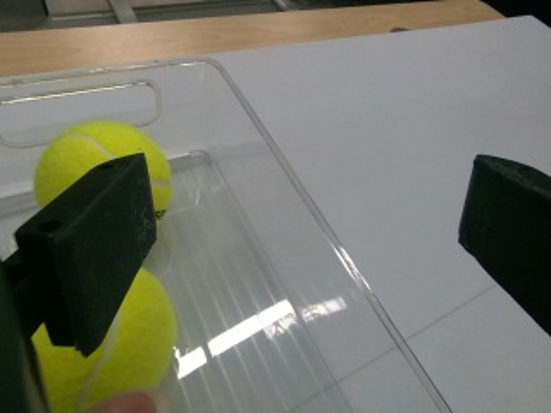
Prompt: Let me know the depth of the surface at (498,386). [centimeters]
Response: The depth is 21.1 cm.

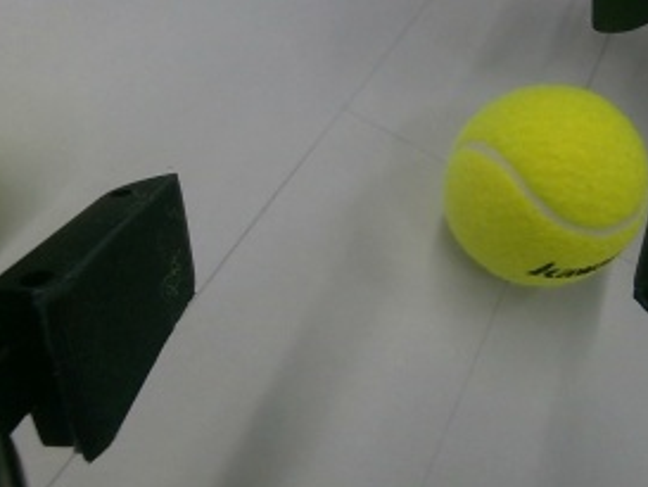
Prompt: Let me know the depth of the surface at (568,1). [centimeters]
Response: The depth is 28.2 cm.

